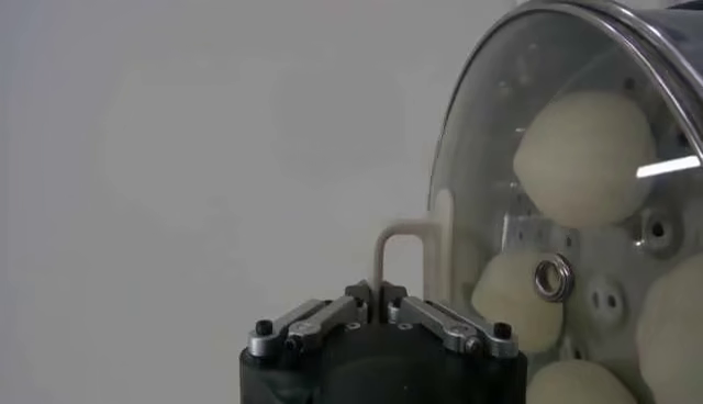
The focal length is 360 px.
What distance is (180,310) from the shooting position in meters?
0.522

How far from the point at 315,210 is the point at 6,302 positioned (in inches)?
17.88

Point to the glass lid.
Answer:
[483,143]

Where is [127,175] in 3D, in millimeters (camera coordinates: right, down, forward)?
(-331, -42, 526)

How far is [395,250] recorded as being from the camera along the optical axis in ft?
1.809

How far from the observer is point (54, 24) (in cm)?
52.9

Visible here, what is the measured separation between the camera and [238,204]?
537mm

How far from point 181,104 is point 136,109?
0.065m

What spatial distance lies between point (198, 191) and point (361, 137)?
10.19 inches

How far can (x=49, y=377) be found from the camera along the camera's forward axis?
0.505 meters

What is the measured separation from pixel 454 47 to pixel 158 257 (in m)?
0.564

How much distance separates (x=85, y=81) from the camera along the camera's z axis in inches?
20.76

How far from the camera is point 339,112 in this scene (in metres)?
0.563

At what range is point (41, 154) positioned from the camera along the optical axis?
0.517 metres

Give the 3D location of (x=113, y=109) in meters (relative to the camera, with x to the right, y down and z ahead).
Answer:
(-0.354, -0.139, 0.529)
